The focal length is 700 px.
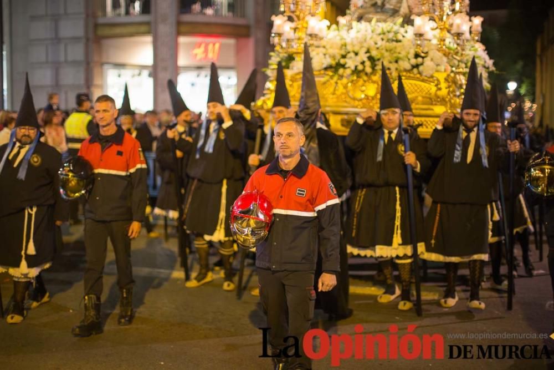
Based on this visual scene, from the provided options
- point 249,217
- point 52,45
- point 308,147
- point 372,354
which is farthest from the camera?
point 52,45

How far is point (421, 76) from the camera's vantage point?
10.3 meters

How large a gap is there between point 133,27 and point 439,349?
2306 centimetres

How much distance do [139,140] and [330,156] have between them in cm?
694

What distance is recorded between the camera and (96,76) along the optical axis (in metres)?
27.1

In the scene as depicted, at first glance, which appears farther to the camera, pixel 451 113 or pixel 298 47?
pixel 298 47

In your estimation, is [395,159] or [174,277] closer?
[395,159]

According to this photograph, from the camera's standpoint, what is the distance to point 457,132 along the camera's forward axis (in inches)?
313

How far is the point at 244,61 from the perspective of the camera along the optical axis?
2755 centimetres

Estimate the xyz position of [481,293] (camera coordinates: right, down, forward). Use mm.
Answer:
(2544, 1350, 8695)

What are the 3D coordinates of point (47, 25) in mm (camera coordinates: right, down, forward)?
(-8770, -6093, 26719)

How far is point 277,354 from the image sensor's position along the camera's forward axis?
5.45m

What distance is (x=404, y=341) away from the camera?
6660 millimetres

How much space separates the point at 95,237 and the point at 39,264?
0.92 meters

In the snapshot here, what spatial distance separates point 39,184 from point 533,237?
9603mm

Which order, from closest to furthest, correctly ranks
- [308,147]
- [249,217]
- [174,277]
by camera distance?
[249,217], [308,147], [174,277]

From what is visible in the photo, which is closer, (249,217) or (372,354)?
(249,217)

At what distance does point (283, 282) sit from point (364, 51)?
561cm

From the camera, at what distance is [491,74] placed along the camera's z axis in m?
26.6

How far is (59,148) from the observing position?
1319cm

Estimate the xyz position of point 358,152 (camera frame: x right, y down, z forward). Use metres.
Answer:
(0.97, -0.38, 8.30)

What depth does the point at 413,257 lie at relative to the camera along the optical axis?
26.4 ft

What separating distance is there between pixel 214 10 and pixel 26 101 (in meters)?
21.8
